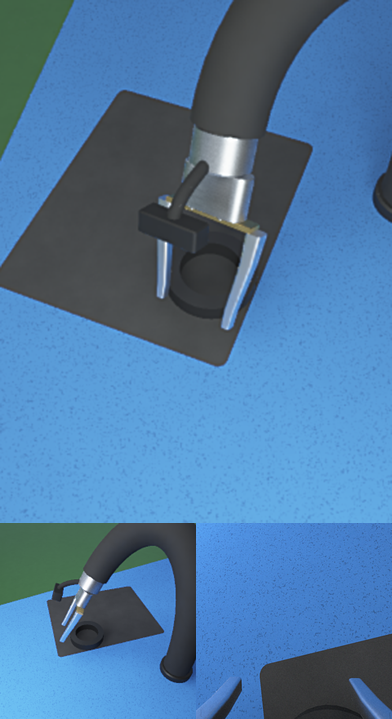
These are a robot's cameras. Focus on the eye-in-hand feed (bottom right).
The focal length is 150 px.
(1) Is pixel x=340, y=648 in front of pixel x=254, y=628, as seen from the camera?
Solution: yes
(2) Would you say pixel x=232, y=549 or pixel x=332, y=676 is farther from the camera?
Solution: pixel x=232, y=549
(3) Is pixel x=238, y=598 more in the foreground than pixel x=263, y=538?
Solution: yes
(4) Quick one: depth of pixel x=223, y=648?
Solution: around 0.198 m
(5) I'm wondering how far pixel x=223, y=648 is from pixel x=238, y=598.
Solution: around 0.071 m
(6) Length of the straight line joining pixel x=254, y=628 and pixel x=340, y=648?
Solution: around 0.108 m
